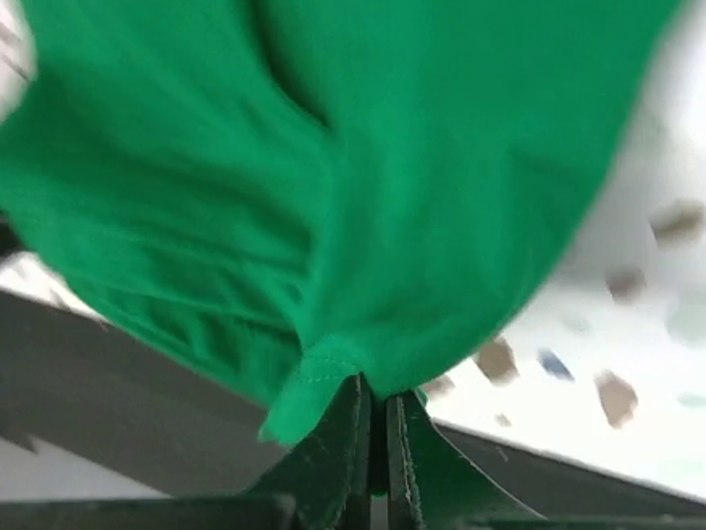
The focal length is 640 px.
The distance from the camera to point x=538, y=265 is 178 mm.
In the comparison between point x=33, y=377 and point x=512, y=20, the closer to the camera is point x=512, y=20.
Comparing how far point x=577, y=453 and point x=446, y=183 are from the camera, the farther is point x=577, y=453.
Comparing point x=424, y=239 and point x=469, y=445, the more distant object is point x=469, y=445.
The distance separating point x=577, y=453 and point x=446, y=183 is roughly 105 mm.
